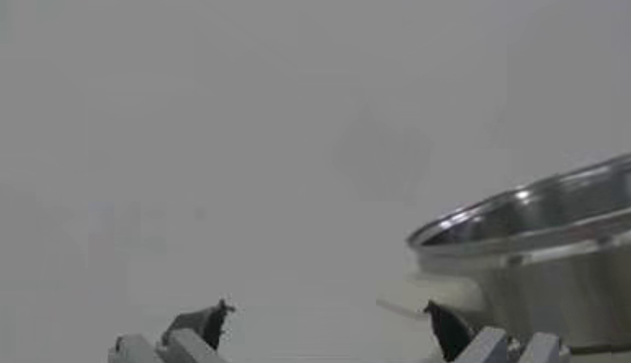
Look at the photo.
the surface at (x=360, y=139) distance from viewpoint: 69.7 cm
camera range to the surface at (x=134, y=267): 65.6 cm
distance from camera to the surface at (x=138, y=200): 65.6 cm
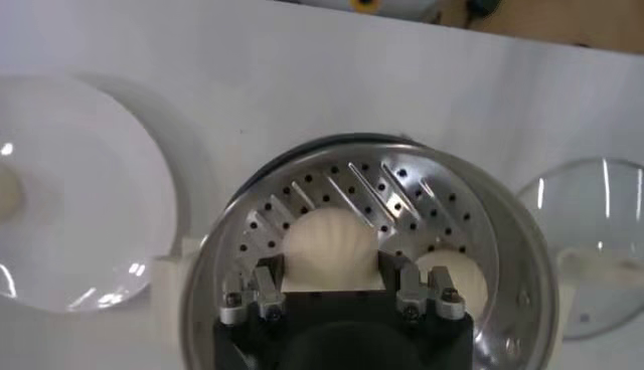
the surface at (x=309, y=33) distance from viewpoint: 40.7 cm
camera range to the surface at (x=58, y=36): 39.5 cm
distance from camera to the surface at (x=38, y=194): 43.7 cm
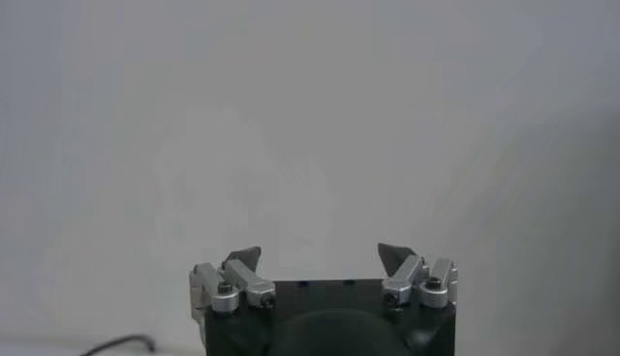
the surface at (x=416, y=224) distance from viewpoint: 45.2 cm
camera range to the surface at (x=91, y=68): 39.1 cm
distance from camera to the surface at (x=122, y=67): 39.2 cm
